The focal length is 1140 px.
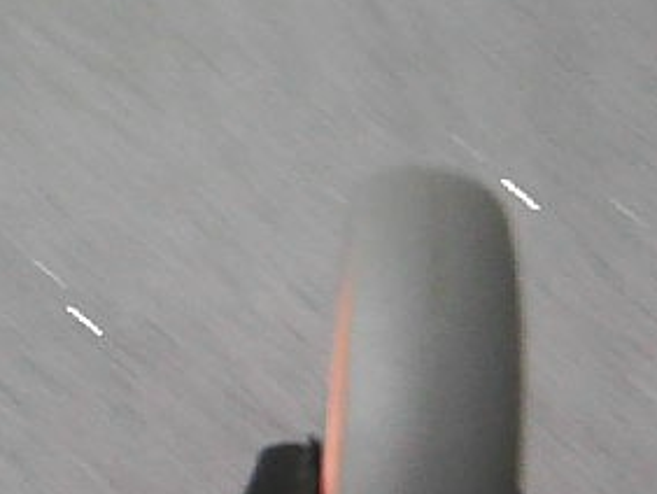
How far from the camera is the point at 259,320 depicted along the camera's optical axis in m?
0.536

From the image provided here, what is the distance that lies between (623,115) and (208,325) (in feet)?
0.731

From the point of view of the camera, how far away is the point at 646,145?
0.526 m

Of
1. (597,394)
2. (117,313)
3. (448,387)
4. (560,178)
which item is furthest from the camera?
(117,313)

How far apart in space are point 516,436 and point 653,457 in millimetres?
379

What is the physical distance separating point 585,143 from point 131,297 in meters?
0.236

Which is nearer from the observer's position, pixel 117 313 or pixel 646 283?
pixel 646 283

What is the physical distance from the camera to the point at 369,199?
82 millimetres

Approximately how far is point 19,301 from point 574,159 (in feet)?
0.953

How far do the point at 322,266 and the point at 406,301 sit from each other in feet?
1.555

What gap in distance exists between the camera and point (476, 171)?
550mm

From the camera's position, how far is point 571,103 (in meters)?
0.558

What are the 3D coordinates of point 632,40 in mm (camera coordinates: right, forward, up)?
(155, 574, 105)

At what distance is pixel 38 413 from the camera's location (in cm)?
54.4

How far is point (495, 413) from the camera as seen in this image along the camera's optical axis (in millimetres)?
69

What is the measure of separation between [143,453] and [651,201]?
252 millimetres

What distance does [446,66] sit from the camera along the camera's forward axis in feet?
1.988

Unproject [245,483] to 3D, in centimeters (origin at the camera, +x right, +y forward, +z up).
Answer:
(-3.4, 48.1, -9.8)

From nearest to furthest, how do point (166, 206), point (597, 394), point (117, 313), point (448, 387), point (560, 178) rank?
point (448, 387)
point (597, 394)
point (560, 178)
point (117, 313)
point (166, 206)

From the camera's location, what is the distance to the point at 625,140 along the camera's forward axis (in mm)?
531

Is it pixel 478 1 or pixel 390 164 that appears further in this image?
pixel 478 1

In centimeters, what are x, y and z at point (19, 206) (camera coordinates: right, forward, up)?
(-17.2, 64.8, 2.3)

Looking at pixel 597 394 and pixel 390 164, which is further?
pixel 390 164
